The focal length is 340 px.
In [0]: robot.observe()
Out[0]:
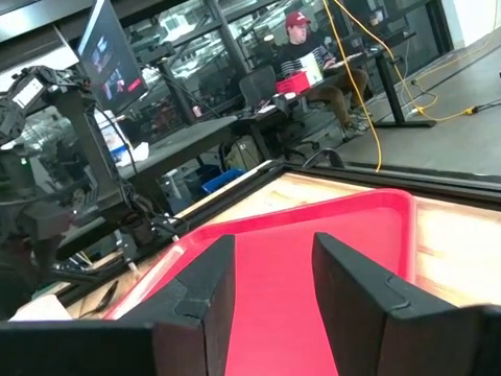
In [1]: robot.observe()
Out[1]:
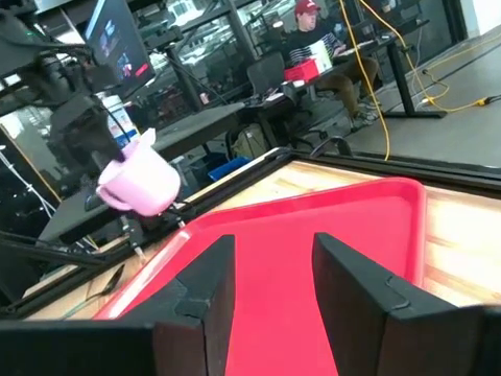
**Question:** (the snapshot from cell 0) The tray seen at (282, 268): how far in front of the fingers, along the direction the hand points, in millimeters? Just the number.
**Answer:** 304

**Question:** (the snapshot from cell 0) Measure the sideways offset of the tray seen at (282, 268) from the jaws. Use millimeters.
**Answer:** 47 to the right

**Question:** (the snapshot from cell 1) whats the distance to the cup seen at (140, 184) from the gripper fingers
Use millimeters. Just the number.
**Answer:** 376

